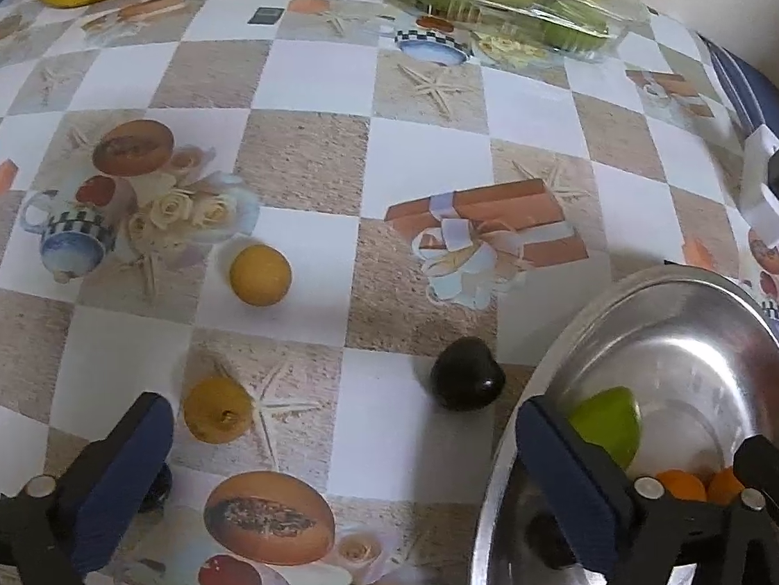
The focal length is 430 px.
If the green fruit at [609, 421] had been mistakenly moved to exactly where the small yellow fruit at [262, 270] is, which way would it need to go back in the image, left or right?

Right

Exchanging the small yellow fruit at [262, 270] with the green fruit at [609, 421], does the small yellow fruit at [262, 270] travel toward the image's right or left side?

Right

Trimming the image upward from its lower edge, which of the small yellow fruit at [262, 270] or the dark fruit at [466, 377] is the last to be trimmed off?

The small yellow fruit

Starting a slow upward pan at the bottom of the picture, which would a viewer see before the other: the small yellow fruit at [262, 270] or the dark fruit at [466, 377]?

The dark fruit

